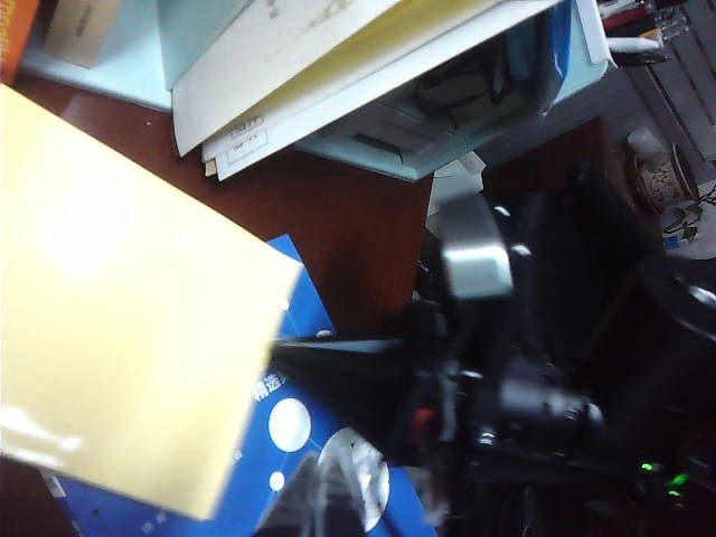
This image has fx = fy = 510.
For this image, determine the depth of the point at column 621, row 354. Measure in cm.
~23.3 cm
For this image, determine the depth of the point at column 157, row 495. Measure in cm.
~21.3 cm
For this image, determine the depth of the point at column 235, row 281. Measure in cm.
~26.6 cm
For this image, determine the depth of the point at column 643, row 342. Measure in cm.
~22.2 cm
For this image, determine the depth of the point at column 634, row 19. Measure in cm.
~35.2 cm
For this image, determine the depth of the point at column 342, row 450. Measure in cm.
~30.0 cm
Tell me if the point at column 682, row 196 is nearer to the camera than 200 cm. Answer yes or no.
yes
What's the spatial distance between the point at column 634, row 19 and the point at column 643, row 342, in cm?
~25.1 cm
